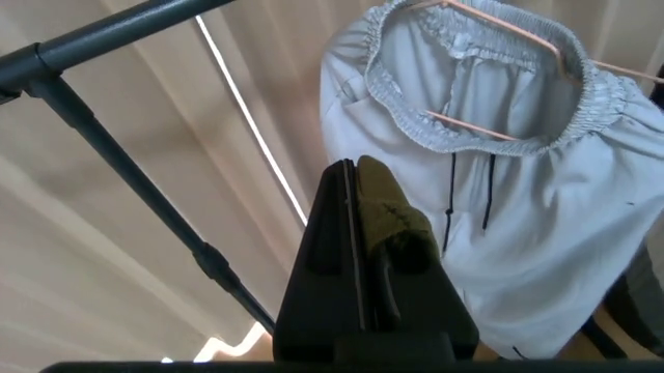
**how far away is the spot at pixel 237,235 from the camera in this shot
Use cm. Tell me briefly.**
It's 78.7 cm away.

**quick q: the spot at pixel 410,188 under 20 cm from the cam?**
No

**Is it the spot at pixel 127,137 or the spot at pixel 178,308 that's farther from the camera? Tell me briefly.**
The spot at pixel 178,308.

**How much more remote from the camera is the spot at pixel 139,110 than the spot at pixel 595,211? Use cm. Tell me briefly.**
It's 20.9 cm deeper.

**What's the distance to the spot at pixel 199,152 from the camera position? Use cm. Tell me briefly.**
Approximately 61.8 cm.

